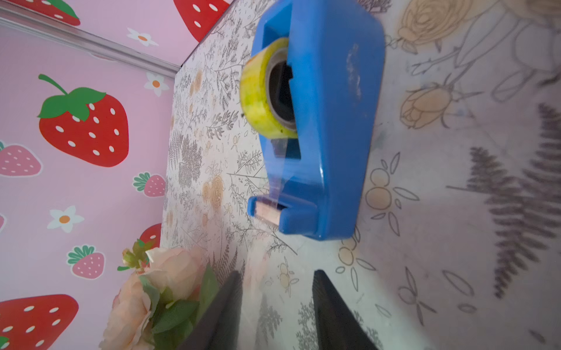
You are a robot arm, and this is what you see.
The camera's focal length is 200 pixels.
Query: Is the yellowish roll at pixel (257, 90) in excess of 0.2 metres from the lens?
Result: No.
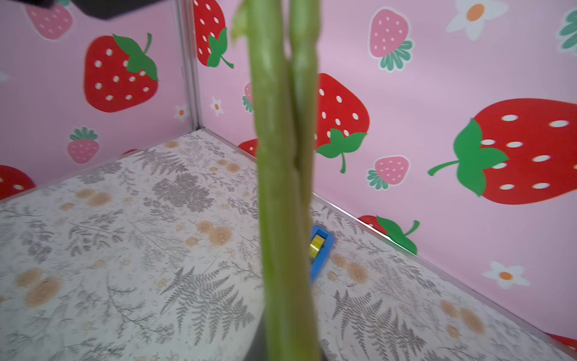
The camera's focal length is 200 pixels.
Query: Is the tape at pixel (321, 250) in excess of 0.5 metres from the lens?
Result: No.
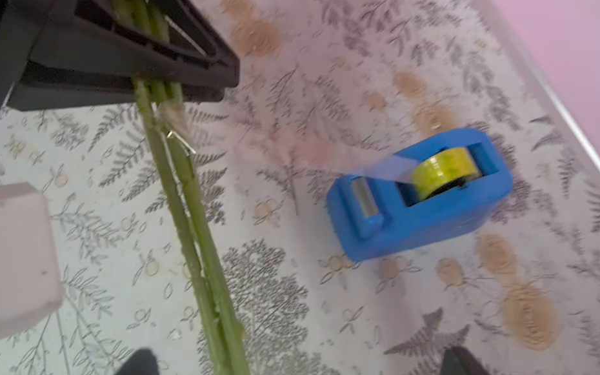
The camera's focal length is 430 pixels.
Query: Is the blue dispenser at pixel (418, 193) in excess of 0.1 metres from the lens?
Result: Yes.
